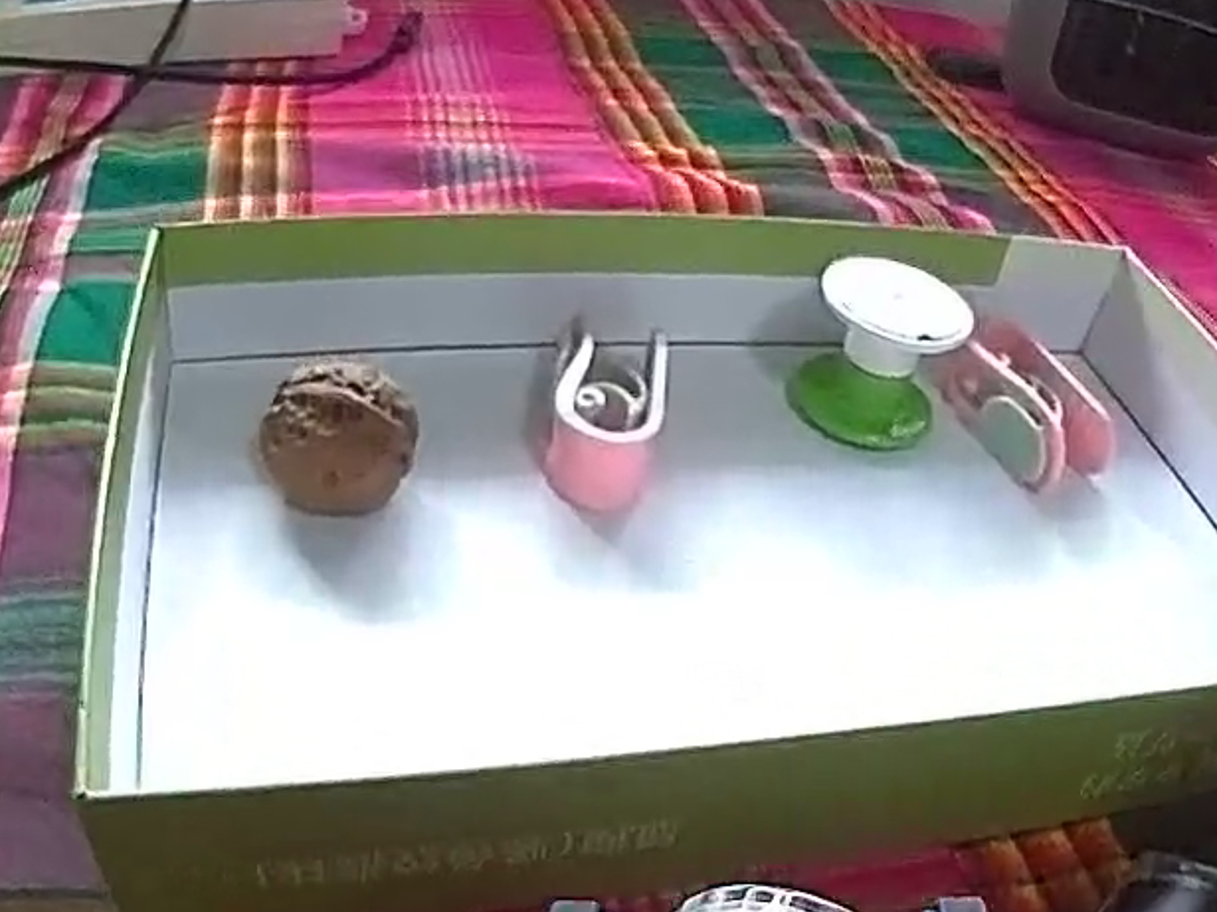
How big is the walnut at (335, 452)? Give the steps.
Physical size ≈ 2.9 cm
Edge pixels: (329, 517), (345, 359)
Size in the image = √((345 - 329)² + (517 - 359)²) = 159 px
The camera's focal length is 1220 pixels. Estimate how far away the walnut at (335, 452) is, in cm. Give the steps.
Distance from the camera = focal length · physical size / size in the image = 1220 · 2.9 / 159 = 22.3 cm
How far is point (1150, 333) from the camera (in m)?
0.30
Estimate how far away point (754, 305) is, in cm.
28.1
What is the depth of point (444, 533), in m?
0.23
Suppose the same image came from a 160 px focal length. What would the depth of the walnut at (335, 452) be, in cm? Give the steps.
Distance from the camera = focal length · physical size / size in the image = 160 · 2.9 / 159 = 2.9 cm
